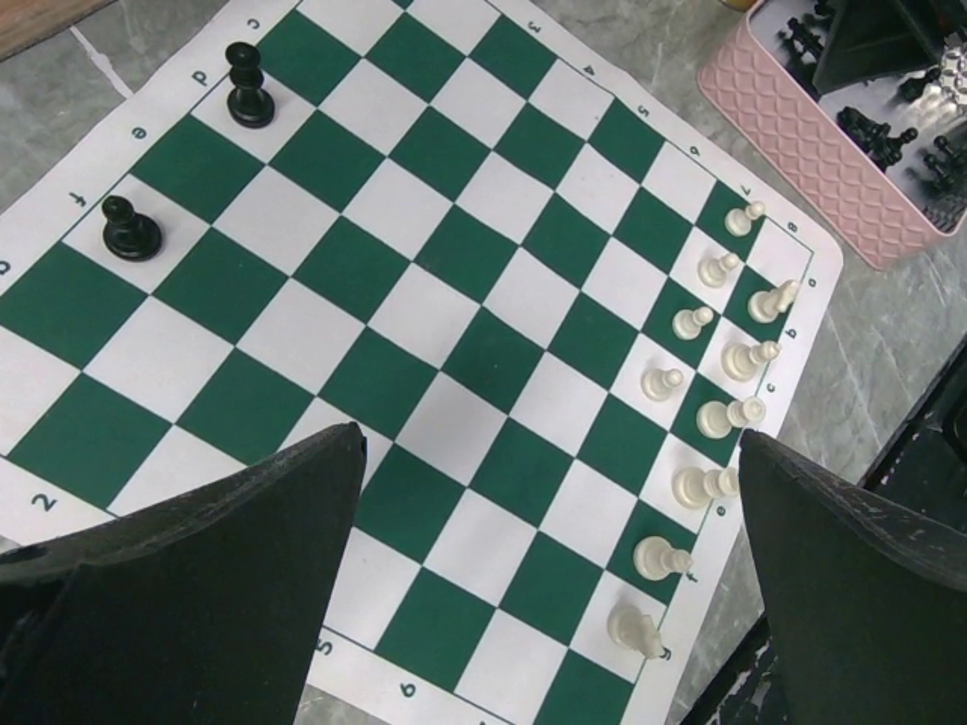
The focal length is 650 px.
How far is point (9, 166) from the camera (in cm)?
24.8
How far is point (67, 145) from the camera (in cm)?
25.7
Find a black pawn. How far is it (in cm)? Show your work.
Location: (250, 104)
Edge pixels: (233, 44), (257, 127)
Apparent size = √((257 - 233)² + (127 - 44)²) = 86 px
Real size ≈ 3.7 cm
Depth = focal length · real size / apparent size = 650 · 3.7 / 86 = 28.0 cm
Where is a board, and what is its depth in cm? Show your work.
Location: (419, 278)
Edge pixels: (55, 168), (677, 468)
Apparent size = √((677 - 55)² + (468 - 168)²) = 691 px
Real size ≈ 29.3 cm
Depth = focal length · real size / apparent size = 650 · 29.3 / 691 = 27.6 cm
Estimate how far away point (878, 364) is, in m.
0.391
